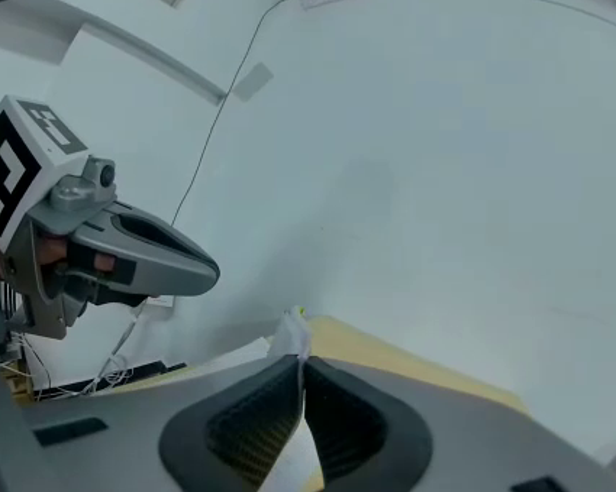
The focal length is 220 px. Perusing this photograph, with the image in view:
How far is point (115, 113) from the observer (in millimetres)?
551

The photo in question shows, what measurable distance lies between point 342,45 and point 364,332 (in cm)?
106.5

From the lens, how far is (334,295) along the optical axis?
0.658m

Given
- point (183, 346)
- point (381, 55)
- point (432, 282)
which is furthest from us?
point (183, 346)

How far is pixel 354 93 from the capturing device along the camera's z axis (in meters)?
0.667

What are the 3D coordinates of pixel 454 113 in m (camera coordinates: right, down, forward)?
(0.421, -0.381, 0.508)

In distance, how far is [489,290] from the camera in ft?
1.487

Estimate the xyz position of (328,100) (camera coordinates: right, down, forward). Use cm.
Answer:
(7.6, -53.3, 71.6)

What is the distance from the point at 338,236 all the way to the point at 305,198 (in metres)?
0.179

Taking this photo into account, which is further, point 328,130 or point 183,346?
point 183,346

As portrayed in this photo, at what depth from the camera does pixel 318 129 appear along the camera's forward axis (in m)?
0.728

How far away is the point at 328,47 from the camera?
731 millimetres

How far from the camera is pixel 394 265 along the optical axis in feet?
1.895

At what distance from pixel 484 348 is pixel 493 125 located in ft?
1.952

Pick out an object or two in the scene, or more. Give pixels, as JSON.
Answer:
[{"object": "sheet", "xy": [294, 336]}]

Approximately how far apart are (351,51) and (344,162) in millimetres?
493

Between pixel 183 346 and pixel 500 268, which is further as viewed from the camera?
pixel 183 346

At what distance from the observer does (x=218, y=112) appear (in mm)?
897
